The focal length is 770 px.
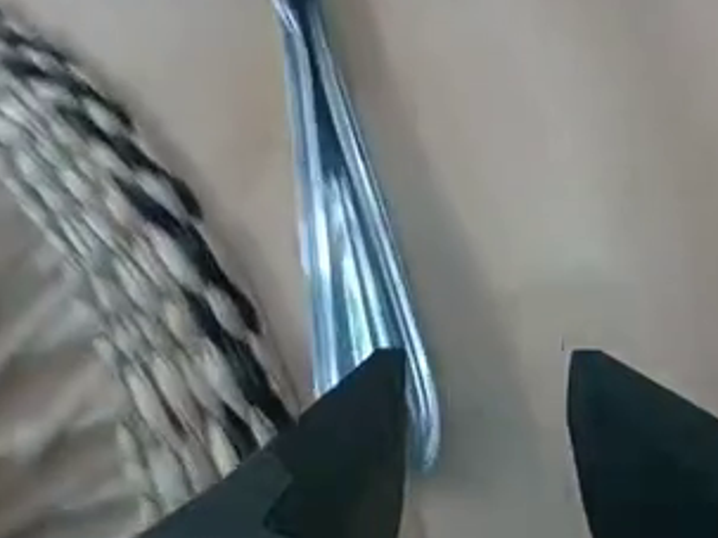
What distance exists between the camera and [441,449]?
13.2 centimetres

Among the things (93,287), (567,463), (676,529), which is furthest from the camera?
(93,287)

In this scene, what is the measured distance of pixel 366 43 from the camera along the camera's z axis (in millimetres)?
165

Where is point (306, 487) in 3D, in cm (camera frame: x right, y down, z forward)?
(-0.4, 1.9, 6.7)

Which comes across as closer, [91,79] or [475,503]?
[475,503]

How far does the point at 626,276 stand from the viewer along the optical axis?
0.136 m

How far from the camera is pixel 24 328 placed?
0.153 metres

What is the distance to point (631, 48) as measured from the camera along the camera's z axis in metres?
0.152

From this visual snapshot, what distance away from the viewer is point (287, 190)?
15.7 cm

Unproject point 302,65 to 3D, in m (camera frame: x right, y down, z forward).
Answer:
(-0.012, -0.043, 0.163)

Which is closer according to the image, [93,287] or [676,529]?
[676,529]

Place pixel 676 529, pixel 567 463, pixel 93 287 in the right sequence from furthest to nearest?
pixel 93 287 → pixel 567 463 → pixel 676 529

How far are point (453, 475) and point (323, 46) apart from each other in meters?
0.092

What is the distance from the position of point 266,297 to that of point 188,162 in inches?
1.44

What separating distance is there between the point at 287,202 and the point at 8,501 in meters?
0.074

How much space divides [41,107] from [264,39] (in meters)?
0.051

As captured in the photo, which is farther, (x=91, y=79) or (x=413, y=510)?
(x=91, y=79)

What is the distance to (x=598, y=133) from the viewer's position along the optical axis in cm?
14.7

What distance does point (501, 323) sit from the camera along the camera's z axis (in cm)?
13.8

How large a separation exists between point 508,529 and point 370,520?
0.061 metres

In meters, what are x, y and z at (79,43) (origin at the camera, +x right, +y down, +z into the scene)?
(-0.065, -0.053, 0.183)

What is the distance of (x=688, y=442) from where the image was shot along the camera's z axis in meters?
0.074

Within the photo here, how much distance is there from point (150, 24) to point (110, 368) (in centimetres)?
8.3
